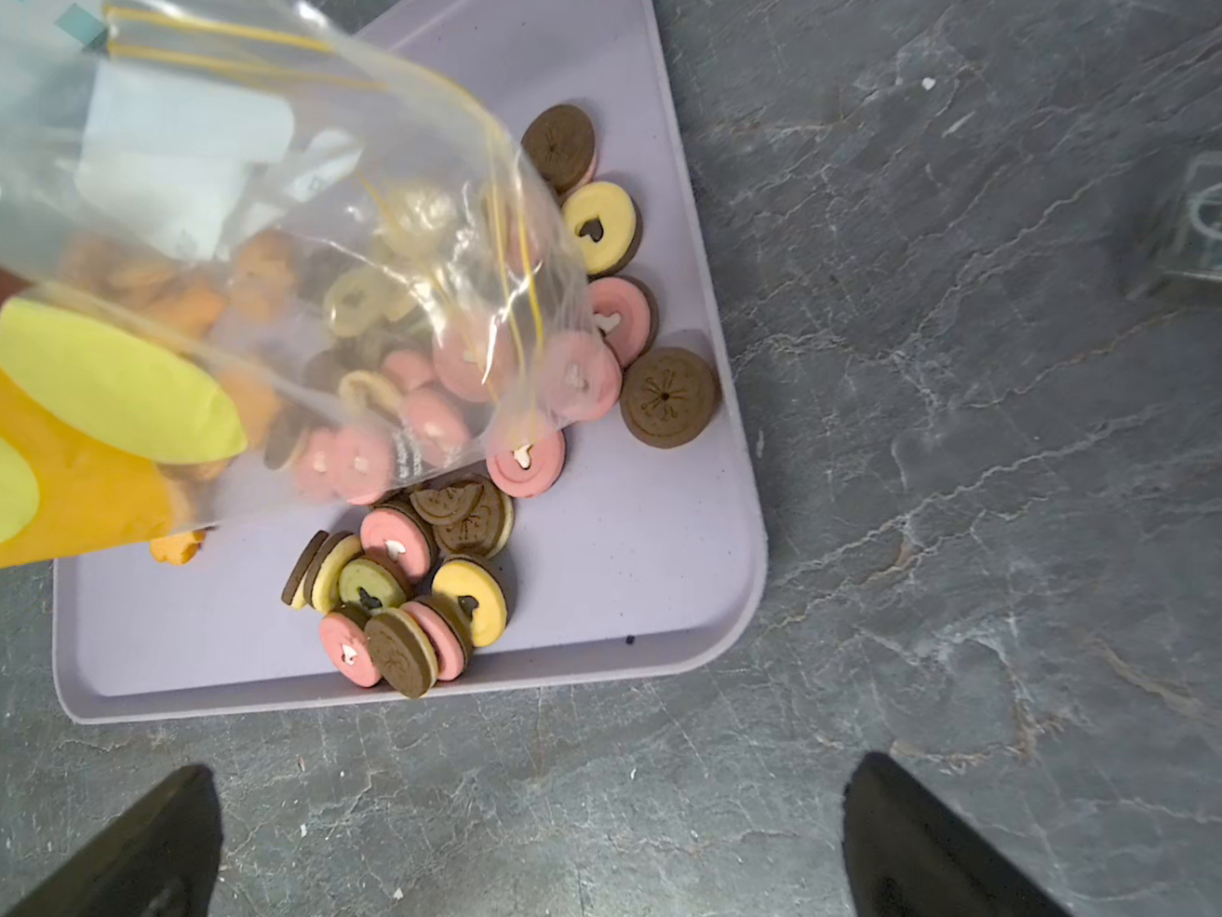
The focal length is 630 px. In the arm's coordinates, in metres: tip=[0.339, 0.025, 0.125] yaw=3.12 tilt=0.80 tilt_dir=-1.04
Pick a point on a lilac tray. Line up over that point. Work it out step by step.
Lilac tray: pixel (633, 566)
Going straight down, the gripper lands at: (702, 698)
Error right in the image ≈ -0.020 m
Error up in the image ≈ 0.038 m
Image right, in the arm's axes = (cos(yaw), sin(yaw)) = (cos(3.12), sin(3.12)) = (-1.000, 0.022)
Image up, in the arm's axes = (-sin(yaw), cos(yaw)) = (-0.022, -1.000)
Move = error right · image right + error up · image up = -0.020 · (-1.000, 0.022) + 0.038 · (-0.022, -1.000) = (0.019, -0.038) m
Target = tip + move = (0.339, 0.025) + (0.019, -0.038) = (0.358, -0.013) m
Length of the move = √(0.019² + (-0.038)²) = 0.042 m
Lined up already (within 0.02 m)? 0.042 ≥ 0.02, so no
